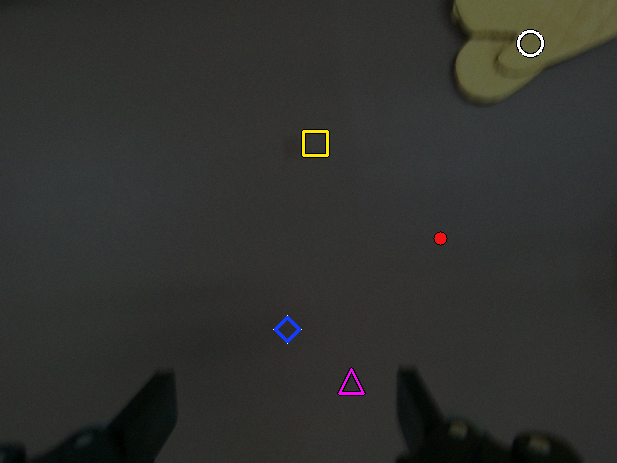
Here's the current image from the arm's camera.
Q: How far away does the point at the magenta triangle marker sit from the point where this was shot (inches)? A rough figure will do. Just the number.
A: 24
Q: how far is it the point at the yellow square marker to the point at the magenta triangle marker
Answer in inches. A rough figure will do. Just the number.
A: 15
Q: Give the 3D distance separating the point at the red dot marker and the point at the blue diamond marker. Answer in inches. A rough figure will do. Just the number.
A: 11
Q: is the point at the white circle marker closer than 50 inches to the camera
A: Yes.
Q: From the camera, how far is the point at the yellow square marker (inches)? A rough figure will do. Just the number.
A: 23
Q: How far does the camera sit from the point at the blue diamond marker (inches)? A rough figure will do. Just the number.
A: 24
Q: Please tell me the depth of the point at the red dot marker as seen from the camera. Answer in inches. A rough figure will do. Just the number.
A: 23
